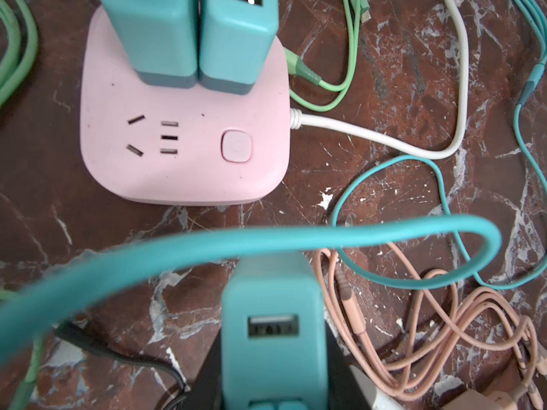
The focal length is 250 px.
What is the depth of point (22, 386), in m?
0.107
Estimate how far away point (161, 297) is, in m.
0.137
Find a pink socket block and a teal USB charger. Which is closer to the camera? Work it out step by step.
Pink socket block: at (194, 146), depth ~ 12.2 cm
Teal USB charger: at (239, 15), depth ~ 8.6 cm
Depths: 8.6 < 12.2
Closer to the camera: teal USB charger
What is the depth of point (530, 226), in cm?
23.5
